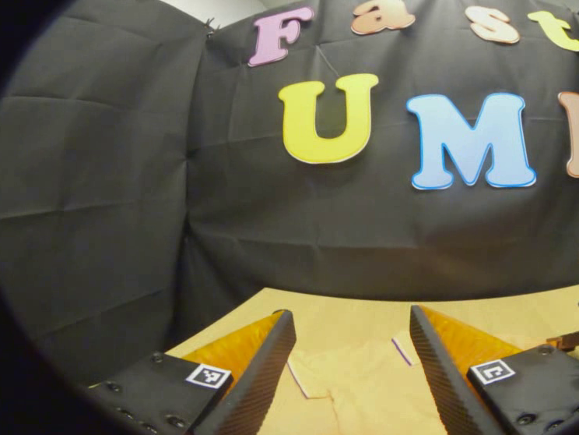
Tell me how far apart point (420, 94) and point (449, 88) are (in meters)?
0.10

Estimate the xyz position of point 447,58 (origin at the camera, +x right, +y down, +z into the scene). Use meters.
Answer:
(0.485, -0.603, 0.533)

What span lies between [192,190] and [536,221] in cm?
131.0

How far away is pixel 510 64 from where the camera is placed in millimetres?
423

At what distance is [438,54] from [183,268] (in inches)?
55.57

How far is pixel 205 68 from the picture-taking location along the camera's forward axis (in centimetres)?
103.9

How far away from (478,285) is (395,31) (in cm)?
106.6

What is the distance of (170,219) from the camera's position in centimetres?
104.5

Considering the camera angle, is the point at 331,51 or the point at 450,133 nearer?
the point at 450,133

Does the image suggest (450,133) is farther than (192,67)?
No

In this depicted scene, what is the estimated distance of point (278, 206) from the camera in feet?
2.81

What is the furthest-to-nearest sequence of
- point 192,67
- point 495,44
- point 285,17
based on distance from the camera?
point 192,67 > point 285,17 > point 495,44

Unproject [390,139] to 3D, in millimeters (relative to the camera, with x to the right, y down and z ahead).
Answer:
(295, -265, 667)

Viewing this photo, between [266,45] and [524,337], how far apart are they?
1489 millimetres

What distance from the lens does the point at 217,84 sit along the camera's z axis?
98.8cm

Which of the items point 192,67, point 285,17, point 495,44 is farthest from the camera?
point 192,67

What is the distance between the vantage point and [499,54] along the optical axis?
1.426 feet

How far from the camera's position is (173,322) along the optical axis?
95.4cm

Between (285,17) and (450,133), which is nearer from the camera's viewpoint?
(450,133)

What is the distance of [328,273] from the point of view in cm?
79.3

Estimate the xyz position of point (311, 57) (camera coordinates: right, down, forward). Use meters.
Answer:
(0.044, -0.692, 0.773)

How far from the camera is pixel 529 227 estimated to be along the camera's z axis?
484 mm

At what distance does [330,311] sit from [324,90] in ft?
2.69
